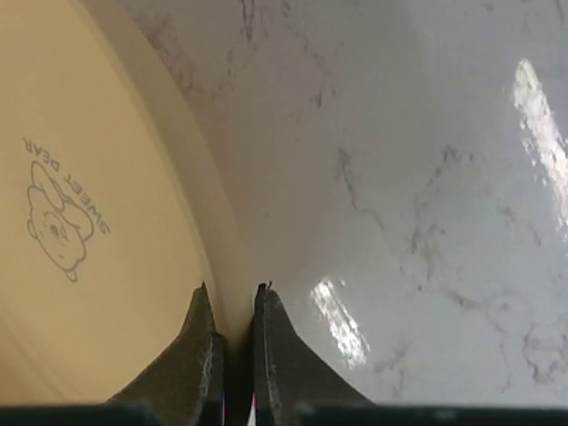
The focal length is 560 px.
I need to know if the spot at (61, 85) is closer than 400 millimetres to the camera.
yep
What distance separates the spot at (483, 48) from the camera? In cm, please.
15.3
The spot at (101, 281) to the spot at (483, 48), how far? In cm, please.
13.8
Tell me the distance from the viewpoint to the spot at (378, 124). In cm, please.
16.7
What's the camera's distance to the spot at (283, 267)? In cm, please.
19.4
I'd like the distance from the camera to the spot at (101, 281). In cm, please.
18.5
